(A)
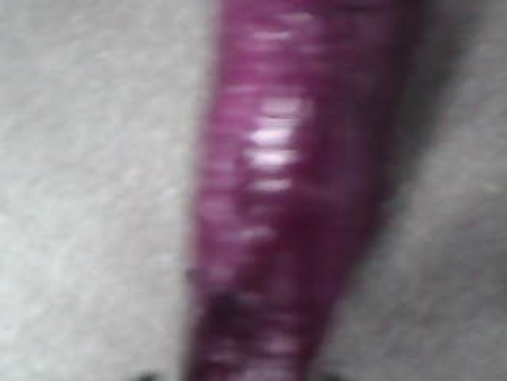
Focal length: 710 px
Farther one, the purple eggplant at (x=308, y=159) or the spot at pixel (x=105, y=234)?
The spot at pixel (x=105, y=234)
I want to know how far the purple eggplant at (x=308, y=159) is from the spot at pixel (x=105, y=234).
5.5 centimetres
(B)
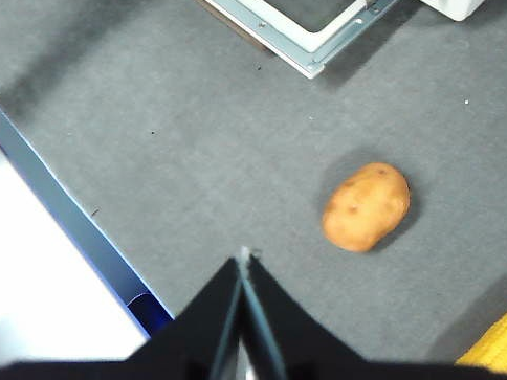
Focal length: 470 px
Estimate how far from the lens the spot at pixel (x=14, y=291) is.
49.3 centimetres
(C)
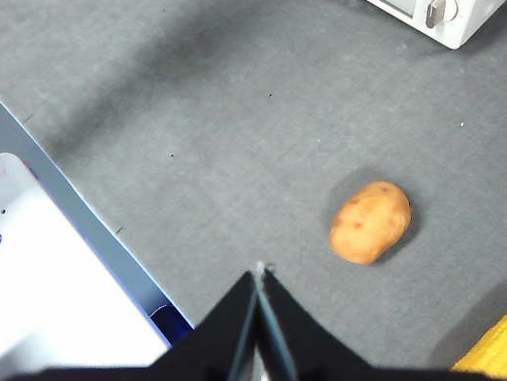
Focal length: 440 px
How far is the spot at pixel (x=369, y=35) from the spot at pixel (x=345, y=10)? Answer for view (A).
0.6 centimetres
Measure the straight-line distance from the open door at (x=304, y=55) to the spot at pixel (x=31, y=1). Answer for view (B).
39.6 centimetres
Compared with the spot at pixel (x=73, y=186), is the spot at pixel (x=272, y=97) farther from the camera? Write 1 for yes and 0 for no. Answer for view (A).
0
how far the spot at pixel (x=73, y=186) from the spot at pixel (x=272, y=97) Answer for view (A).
5.6 centimetres
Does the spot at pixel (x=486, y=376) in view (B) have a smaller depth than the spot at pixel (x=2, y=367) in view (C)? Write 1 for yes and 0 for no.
1
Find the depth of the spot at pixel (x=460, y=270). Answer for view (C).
44.0 centimetres
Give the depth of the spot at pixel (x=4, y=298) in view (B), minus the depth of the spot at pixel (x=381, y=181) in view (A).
34.4 centimetres
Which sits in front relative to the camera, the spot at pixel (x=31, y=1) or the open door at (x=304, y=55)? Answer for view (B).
The open door at (x=304, y=55)
